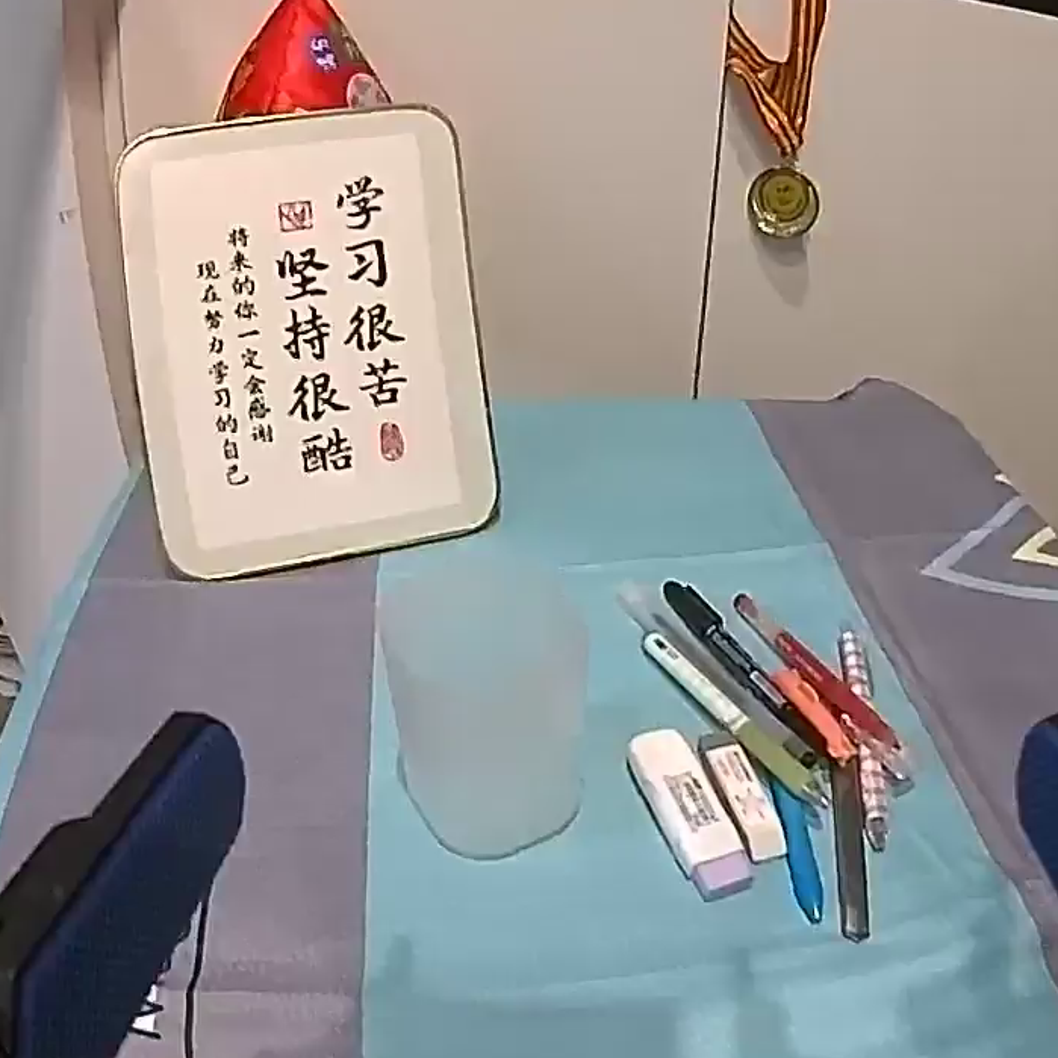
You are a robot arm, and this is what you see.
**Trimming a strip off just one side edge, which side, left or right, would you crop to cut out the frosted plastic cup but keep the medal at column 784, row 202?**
left

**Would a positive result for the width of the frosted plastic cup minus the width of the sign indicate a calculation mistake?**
yes

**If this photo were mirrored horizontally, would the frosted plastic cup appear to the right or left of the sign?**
left

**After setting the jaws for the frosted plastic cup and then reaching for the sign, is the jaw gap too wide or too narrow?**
too narrow

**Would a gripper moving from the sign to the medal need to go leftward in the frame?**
no

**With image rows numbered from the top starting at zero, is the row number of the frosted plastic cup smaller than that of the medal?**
no

